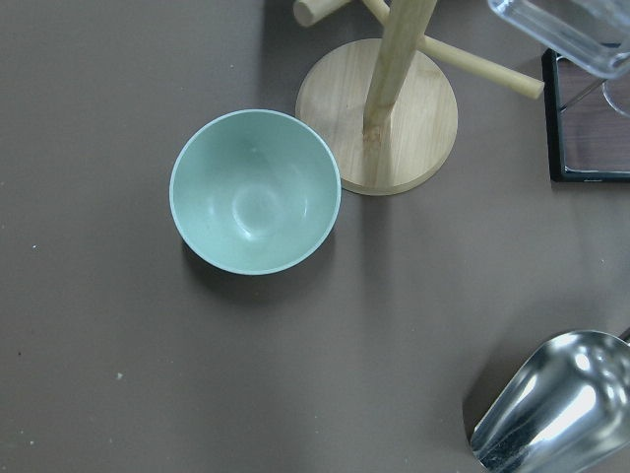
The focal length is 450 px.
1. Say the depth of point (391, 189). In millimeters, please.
approx. 414 millimeters
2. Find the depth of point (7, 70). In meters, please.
approx. 0.435 meters
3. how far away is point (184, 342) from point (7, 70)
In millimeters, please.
approx. 313 millimeters
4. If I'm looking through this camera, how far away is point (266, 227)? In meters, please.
approx. 0.406 meters
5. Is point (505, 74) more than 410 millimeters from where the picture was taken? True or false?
false
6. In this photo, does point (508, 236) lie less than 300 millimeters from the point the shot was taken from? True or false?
false
